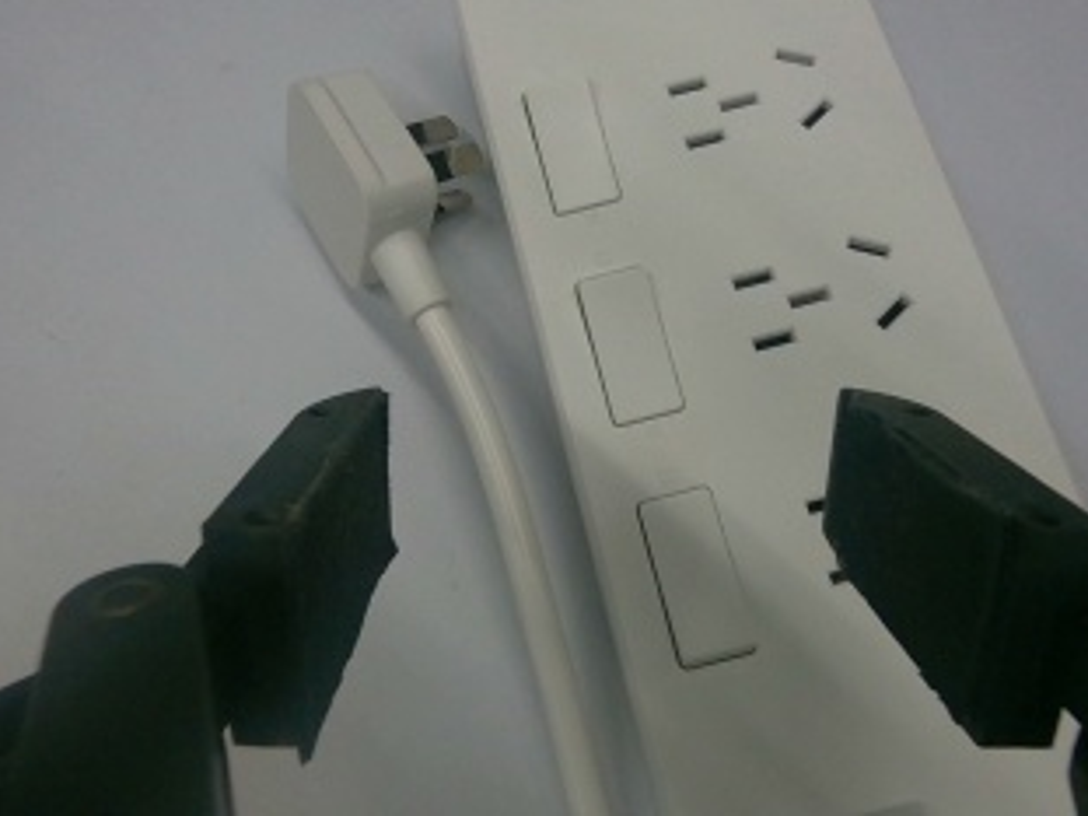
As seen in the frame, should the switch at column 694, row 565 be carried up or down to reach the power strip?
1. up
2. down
1. up
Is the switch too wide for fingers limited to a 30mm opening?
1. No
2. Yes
1. No
